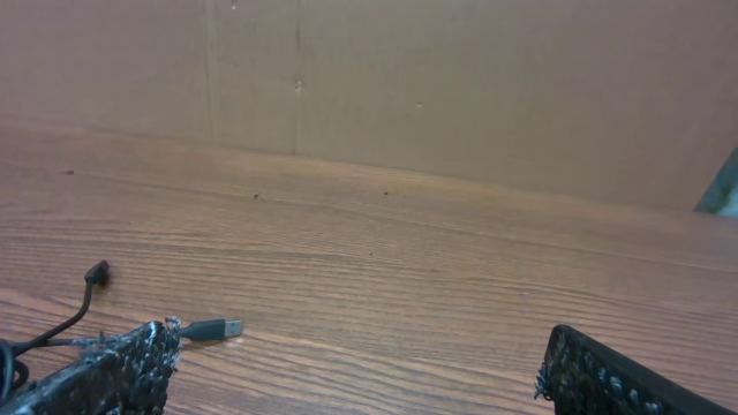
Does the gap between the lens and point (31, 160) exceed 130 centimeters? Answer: Nope
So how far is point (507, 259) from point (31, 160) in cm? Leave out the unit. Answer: 67.0
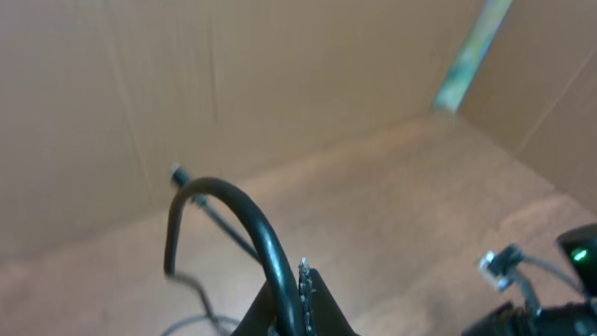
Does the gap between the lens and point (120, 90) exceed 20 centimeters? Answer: Yep
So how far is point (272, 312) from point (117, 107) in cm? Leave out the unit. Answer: 51.7
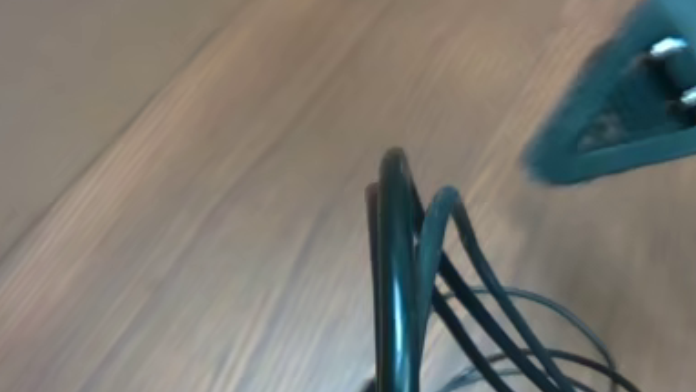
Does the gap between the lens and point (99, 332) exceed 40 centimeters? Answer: Yep
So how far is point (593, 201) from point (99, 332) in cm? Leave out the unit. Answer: 47.7
